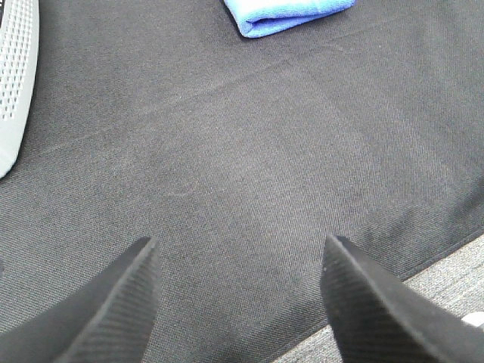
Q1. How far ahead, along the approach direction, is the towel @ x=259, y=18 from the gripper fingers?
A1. about 39.1cm

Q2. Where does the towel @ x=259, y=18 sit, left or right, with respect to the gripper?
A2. right

